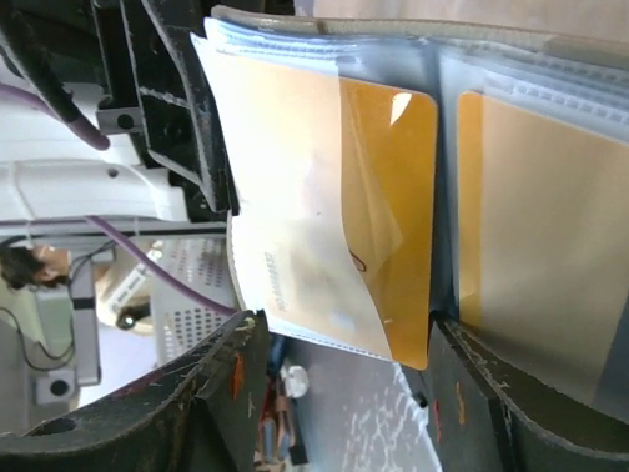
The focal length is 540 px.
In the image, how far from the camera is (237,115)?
129 mm

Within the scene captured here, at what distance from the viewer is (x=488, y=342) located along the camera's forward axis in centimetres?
12.2

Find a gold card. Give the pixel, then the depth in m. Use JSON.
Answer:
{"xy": [390, 195], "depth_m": 0.118}

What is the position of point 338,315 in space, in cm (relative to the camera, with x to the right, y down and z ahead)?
(0.7, 2.2, 14.7)

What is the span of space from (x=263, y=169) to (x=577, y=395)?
8.8 centimetres

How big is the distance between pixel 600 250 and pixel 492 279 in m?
0.03

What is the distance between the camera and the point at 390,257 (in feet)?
0.42

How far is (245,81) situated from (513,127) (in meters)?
0.06

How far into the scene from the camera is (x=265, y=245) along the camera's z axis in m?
0.15

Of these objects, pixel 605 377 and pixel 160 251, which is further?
pixel 160 251

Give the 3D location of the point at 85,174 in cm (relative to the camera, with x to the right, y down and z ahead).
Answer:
(-15.7, -4.2, 38.4)

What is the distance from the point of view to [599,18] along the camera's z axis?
19.3 cm

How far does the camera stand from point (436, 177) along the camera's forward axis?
0.11m

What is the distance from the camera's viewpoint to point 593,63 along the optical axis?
0.262 feet

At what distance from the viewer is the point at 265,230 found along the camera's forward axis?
147 mm

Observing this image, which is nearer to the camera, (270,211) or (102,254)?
(270,211)

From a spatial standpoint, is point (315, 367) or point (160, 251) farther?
point (160, 251)

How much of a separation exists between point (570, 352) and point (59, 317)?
0.81 metres
